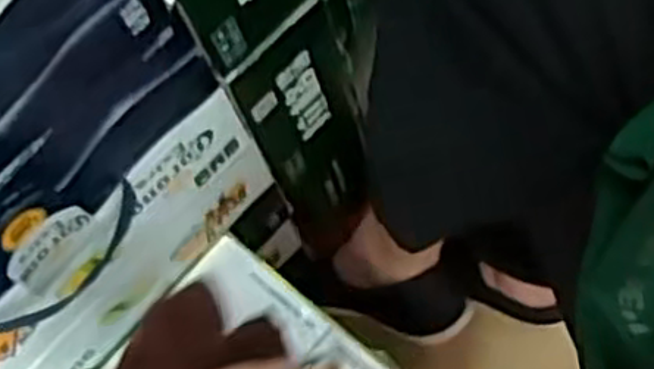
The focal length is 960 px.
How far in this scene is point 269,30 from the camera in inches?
24.50

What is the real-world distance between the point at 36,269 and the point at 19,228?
43 mm

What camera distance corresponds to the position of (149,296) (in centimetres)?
70.2

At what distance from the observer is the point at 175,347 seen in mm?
589

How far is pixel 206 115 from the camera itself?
602 mm

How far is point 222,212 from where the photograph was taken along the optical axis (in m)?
0.717

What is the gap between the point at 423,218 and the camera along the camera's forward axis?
0.647 meters

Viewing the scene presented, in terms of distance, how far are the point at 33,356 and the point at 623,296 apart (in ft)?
1.270

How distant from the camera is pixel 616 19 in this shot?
0.503 metres

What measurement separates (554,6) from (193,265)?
339 mm

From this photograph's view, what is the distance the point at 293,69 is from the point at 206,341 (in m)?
0.200

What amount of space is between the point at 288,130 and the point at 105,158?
219mm

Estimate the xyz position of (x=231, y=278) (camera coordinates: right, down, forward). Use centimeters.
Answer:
(-6.9, 7.1, 72.4)

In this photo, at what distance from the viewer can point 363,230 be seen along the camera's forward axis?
865 mm

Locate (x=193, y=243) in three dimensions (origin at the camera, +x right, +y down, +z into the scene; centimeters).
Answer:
(-9.5, 4.4, 71.2)

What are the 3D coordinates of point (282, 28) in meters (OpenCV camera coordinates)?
(-0.026, -0.098, 0.628)

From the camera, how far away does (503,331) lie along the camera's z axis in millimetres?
1067
